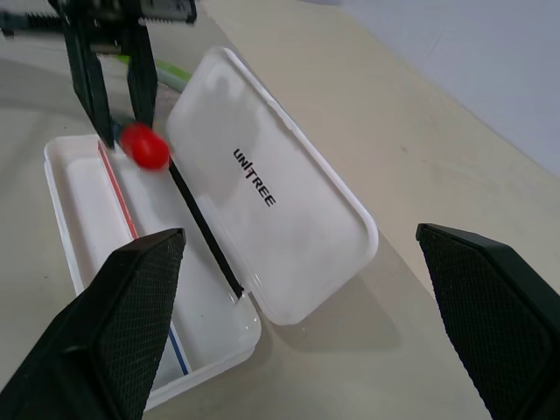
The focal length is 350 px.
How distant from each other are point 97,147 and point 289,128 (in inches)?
6.44

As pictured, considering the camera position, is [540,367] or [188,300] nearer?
[540,367]

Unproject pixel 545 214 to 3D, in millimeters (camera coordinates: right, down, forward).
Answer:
(344, 8, 436)

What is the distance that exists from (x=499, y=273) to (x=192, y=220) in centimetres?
21.8

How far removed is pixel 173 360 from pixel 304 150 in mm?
141

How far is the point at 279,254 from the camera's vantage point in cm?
22.0

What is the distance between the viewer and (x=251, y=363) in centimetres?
20.7

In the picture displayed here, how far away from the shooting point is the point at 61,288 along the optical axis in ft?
0.663

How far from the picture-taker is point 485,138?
546 millimetres

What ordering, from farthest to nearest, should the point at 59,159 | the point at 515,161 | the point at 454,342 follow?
the point at 515,161, the point at 59,159, the point at 454,342

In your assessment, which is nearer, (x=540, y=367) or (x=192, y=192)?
(x=540, y=367)

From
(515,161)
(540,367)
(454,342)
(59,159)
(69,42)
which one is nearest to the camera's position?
(540,367)

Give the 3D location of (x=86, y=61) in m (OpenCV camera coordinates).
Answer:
(-0.108, -0.084, 0.196)

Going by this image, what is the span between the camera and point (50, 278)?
8.05 inches

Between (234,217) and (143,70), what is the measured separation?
0.369 feet

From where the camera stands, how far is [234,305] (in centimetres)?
22.3

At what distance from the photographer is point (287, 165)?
216 mm

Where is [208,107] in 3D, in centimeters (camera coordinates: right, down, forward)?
(-5.2, -7.9, 26.9)

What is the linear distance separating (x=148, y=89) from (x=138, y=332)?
0.190 m

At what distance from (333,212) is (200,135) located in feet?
0.445

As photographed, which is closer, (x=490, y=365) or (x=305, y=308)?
(x=490, y=365)

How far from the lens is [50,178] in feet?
0.801

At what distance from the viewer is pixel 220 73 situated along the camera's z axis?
0.261 m
